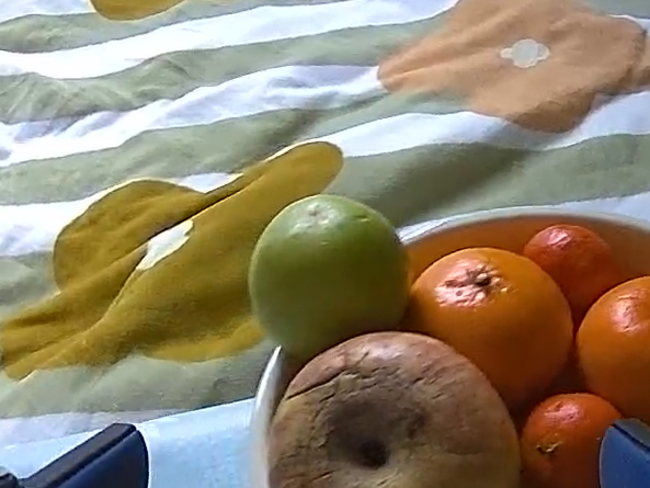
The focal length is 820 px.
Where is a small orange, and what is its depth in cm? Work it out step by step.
Location: (486, 303)
Opposite edges: (432, 265), (562, 367)
Size in the image = √((562 − 432)² + (367 − 265)²) = 165 px
Physical size ≈ 5.6 cm
Depth = focal length × physical size / size in the image = 820 × 5.6 / 165 = 27.8 cm
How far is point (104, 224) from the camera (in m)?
0.677
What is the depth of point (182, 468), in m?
0.288
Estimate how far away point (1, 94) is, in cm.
82.7
